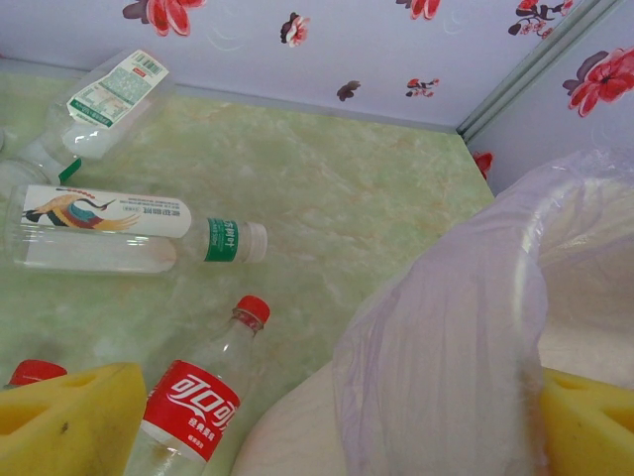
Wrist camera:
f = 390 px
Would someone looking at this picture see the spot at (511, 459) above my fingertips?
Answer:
no
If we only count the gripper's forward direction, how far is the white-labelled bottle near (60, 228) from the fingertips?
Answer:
17.9 cm
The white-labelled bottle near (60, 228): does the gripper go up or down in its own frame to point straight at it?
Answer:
down
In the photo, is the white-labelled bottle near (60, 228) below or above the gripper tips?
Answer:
above
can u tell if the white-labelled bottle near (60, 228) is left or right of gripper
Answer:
left
